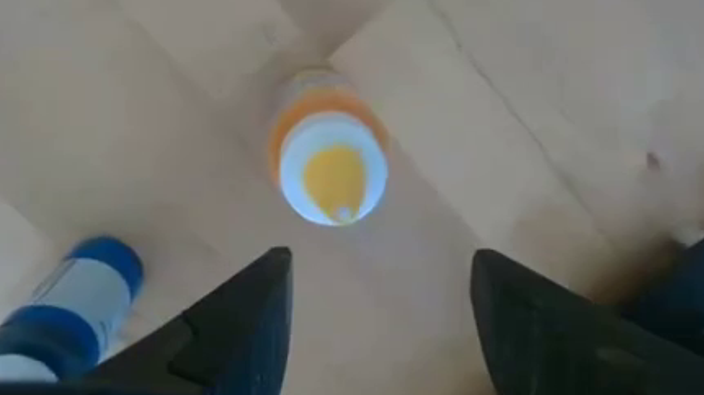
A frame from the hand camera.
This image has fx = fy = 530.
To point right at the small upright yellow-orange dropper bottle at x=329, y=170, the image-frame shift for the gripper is up.
